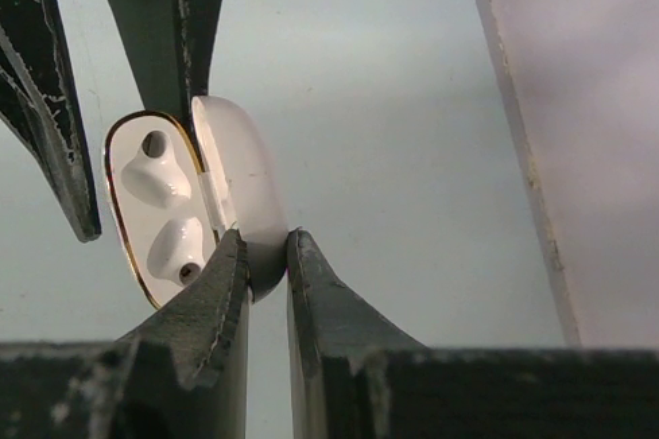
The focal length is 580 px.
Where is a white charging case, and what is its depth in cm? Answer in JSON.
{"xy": [189, 193], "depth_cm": 14.8}
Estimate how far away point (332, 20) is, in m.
0.542
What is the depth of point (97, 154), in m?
0.448
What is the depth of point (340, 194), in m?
0.507
